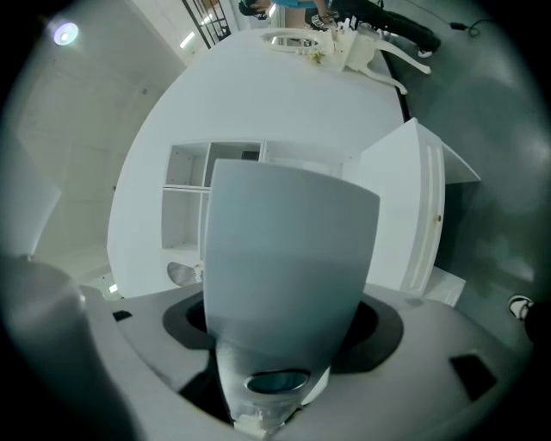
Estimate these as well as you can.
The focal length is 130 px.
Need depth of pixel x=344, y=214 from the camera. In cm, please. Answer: 5.3
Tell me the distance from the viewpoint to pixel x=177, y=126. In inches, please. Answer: 18.5
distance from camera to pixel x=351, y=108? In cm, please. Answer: 31.2
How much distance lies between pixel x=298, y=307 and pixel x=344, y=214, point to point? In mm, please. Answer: 47
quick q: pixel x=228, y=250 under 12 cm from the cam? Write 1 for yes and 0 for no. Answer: 1
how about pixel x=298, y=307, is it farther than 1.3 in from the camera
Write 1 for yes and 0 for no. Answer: 1
